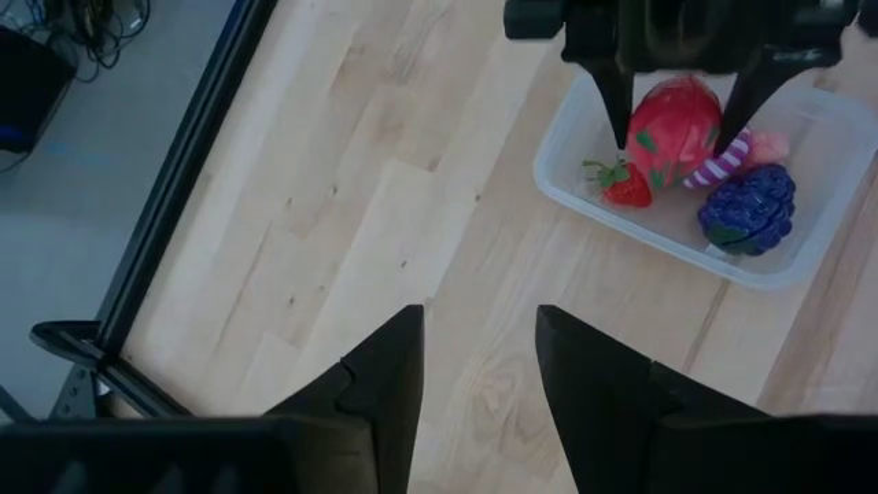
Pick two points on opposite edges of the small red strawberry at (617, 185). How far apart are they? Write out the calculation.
Physical size ≈ 3.1 cm
Edge pixels: (617, 162), (617, 203)
Apparent size = 203 − 162 = 41 px
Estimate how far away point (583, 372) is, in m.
0.08
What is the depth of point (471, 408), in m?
0.35
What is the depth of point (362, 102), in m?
0.42
